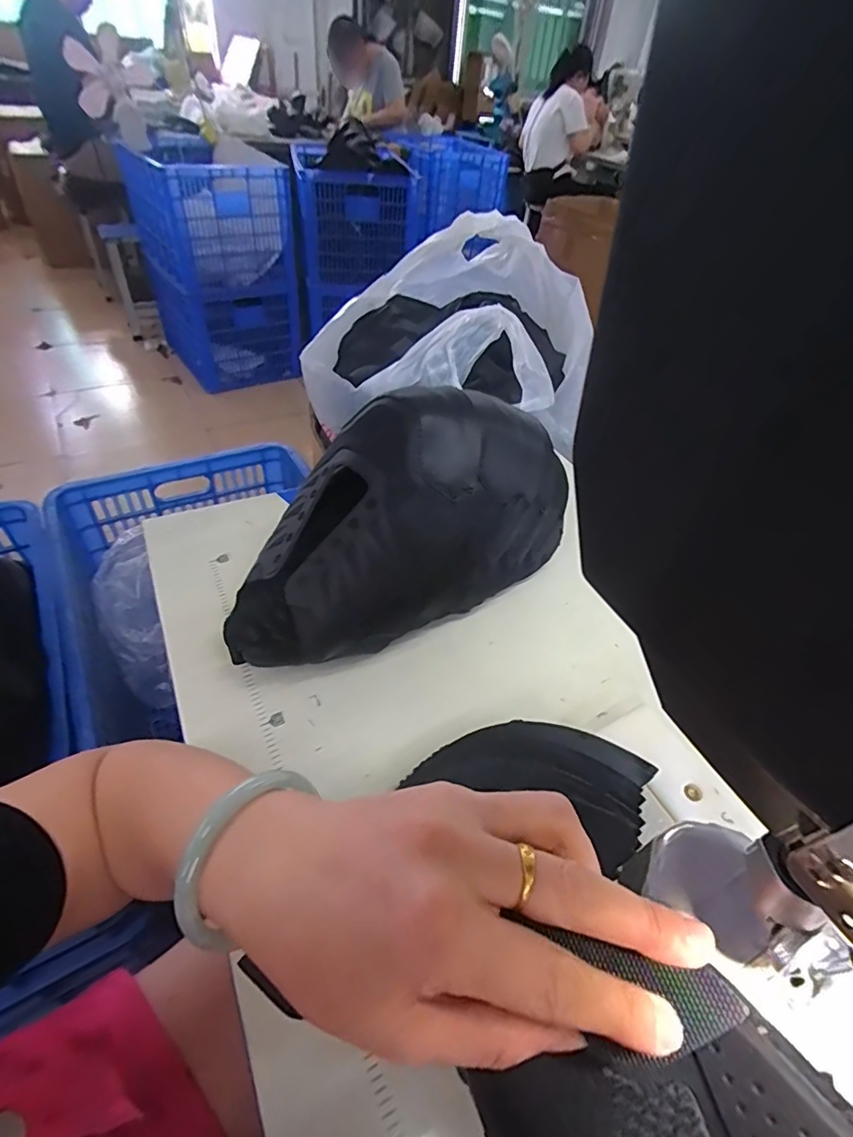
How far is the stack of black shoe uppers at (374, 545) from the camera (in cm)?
44.9
